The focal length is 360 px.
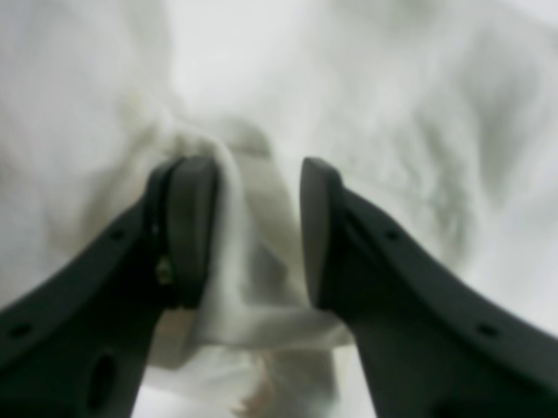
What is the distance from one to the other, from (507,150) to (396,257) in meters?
0.134

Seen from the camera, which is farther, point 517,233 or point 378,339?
point 517,233

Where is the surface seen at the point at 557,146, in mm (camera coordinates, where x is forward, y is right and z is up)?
(178, 132, 30)

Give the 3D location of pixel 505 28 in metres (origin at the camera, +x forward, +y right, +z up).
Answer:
(0.171, 0.104, 0.084)

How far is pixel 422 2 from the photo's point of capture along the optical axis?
0.541 feet

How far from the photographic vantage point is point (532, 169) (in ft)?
0.581

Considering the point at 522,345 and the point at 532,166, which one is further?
the point at 532,166

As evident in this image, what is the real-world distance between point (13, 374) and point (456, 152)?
0.171 metres

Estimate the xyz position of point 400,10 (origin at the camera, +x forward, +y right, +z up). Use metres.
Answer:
(0.163, 0.054, 0.089)

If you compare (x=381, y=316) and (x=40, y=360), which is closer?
(x=40, y=360)

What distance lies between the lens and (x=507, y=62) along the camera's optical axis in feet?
0.559

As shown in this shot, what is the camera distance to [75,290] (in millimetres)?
63

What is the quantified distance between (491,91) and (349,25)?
0.238 ft

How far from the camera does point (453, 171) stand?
0.537 ft

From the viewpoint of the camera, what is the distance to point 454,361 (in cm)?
5.8

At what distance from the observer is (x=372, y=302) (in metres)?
0.080

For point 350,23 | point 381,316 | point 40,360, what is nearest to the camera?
point 40,360

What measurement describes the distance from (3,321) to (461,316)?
74mm

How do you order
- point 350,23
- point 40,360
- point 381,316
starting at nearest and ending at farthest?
point 40,360 < point 381,316 < point 350,23

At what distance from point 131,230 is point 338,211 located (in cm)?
4.9

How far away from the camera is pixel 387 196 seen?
15.9 cm

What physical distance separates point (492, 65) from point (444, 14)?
33mm

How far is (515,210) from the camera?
179 millimetres
